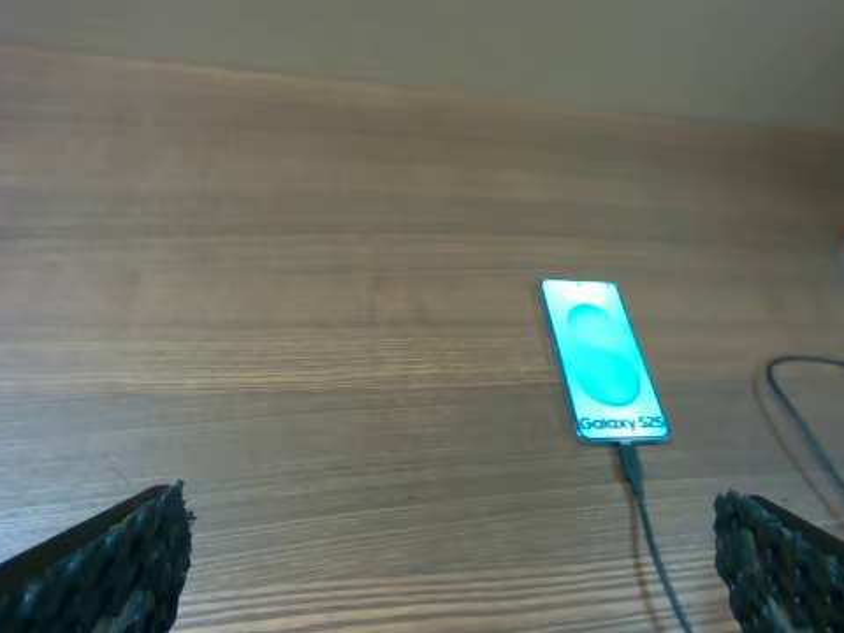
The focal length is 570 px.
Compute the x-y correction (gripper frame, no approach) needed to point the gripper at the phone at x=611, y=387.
right by 0.107 m, down by 0.155 m
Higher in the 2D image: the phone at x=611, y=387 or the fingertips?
the phone at x=611, y=387
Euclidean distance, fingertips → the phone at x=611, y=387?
0.338 m
